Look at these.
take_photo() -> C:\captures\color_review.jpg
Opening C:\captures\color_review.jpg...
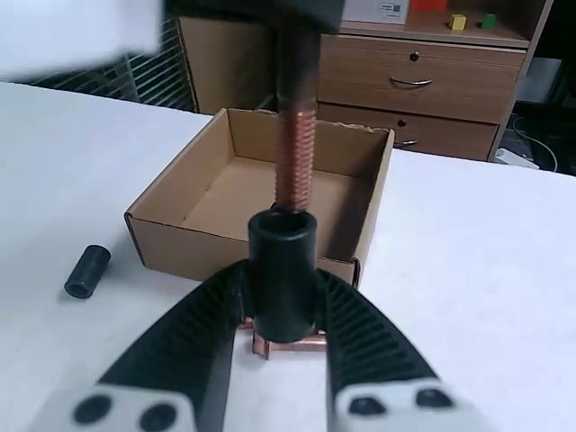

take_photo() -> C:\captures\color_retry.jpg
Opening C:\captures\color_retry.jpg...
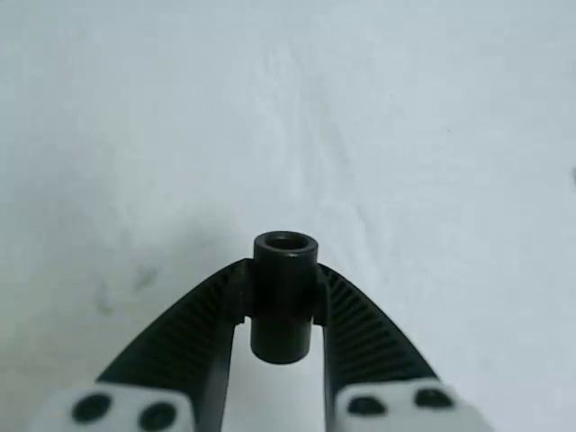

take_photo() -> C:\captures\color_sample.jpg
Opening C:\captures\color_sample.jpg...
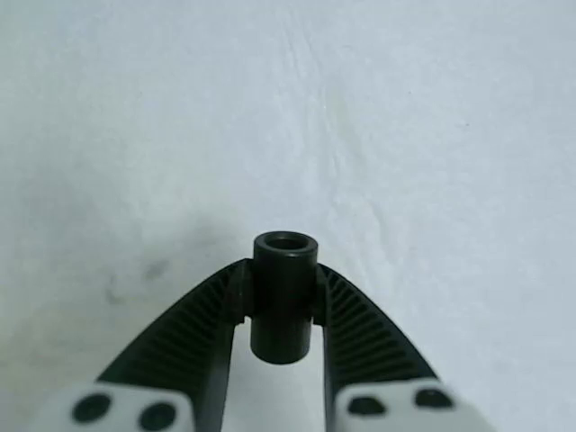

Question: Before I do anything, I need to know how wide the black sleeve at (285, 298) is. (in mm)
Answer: 20 millimetres

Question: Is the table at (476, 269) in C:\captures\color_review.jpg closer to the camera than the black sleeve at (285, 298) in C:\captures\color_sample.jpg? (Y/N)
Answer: N

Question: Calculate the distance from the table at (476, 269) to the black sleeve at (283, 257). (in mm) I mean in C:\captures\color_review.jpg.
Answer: 228 millimetres

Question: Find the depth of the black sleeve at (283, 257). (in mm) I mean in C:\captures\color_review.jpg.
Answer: 116 millimetres

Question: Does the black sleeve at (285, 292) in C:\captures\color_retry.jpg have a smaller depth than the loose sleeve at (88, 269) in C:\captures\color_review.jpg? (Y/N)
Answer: Y

